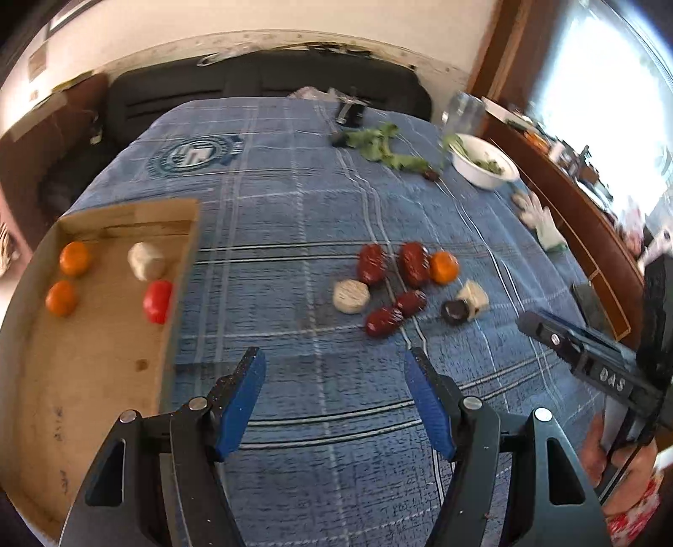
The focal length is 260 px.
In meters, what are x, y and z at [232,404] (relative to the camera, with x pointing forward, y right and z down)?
(0.077, -0.036, 0.045)

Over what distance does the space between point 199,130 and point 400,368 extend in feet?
1.632

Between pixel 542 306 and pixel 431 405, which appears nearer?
pixel 431 405

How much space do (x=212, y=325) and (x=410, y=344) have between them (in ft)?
0.508

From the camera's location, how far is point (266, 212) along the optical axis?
0.862 feet

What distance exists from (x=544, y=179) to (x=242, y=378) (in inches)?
38.59

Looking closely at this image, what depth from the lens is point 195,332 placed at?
0.168m

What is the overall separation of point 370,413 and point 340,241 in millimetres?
160

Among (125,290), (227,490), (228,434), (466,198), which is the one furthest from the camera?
(466,198)

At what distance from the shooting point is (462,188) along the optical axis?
386 millimetres

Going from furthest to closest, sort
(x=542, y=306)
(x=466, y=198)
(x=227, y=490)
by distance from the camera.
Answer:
(x=466, y=198) → (x=542, y=306) → (x=227, y=490)

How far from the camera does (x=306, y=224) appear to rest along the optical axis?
0.261m

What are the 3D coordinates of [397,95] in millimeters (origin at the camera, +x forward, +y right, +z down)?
(1093, 315, -932)

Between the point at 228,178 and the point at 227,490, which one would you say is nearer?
the point at 227,490

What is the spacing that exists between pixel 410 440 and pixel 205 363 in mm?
152

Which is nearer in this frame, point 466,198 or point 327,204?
point 327,204

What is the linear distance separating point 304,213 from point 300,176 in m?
0.078

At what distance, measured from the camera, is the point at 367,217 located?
0.282 meters

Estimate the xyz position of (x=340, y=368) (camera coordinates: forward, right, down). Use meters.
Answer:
(0.174, 0.003, 0.067)

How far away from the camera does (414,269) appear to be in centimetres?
22.5

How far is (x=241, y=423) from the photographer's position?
3.07 inches

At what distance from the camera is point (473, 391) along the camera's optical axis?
6.93 inches

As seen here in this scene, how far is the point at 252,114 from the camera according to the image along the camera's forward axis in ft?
1.478
